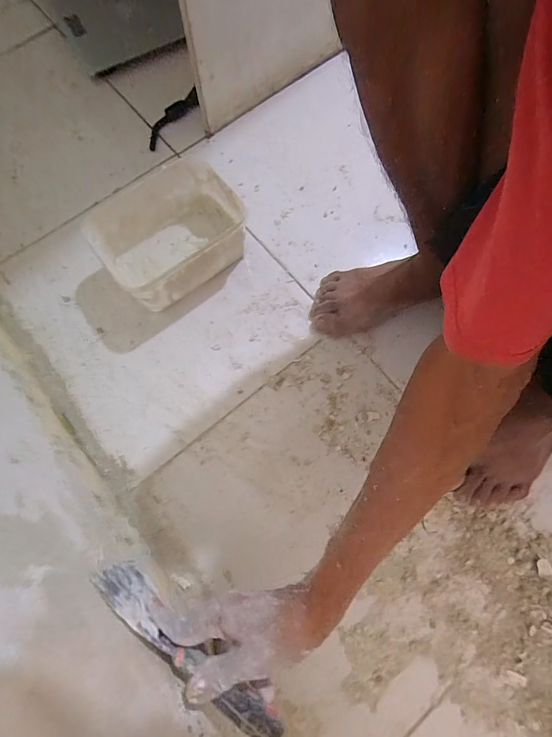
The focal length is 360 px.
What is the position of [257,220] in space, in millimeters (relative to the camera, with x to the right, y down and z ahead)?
(-30, -236, 584)

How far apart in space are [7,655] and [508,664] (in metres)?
0.49

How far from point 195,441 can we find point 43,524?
21.0 cm

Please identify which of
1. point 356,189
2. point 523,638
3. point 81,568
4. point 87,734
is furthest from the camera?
point 356,189

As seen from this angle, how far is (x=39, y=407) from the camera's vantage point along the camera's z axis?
448mm

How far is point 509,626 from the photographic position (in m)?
0.42

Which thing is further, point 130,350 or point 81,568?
point 130,350

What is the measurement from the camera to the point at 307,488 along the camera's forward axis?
472 mm

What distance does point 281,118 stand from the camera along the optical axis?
0.64 m

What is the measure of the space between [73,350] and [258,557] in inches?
14.95

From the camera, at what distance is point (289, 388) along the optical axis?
0.50 metres

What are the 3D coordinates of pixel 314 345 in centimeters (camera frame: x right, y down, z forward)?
(5.5, -3.3, 52.4)

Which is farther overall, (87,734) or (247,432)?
(247,432)

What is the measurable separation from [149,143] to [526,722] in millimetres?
940

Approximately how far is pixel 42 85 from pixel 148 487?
2.514 feet

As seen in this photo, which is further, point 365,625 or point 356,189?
point 356,189

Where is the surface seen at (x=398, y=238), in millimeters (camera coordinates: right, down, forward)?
(192, -203, 571)

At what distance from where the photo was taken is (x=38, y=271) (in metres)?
0.56

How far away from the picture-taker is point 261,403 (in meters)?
0.50

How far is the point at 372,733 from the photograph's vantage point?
40.2 cm

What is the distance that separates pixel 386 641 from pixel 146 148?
0.80 m

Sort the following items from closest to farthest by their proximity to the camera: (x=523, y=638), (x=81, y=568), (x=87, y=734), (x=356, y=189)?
1. (x=87, y=734)
2. (x=81, y=568)
3. (x=523, y=638)
4. (x=356, y=189)

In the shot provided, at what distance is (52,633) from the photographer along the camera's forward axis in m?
0.23
